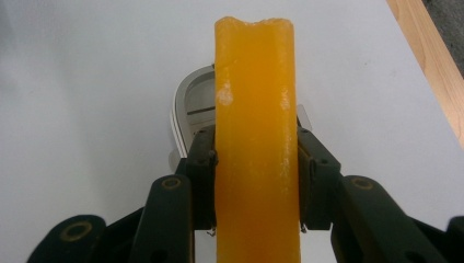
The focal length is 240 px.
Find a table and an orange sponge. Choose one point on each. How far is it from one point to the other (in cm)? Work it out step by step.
Table: pixel (432, 49), depth ≈ 26.2 cm
Orange sponge: pixel (256, 137), depth ≈ 8.4 cm
Offset across the image ≈ 23.4 cm
Depth offset = 26.2 − 8.4 = 17.8 cm
Straight-line distance = √(offset across the image² + depth offset²) = √(23.4² + 17.8²) = 29.4 cm
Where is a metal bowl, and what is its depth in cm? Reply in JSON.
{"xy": [188, 104], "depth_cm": 18.1}
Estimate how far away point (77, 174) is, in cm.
20.6
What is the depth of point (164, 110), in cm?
21.9
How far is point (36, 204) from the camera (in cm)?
20.0
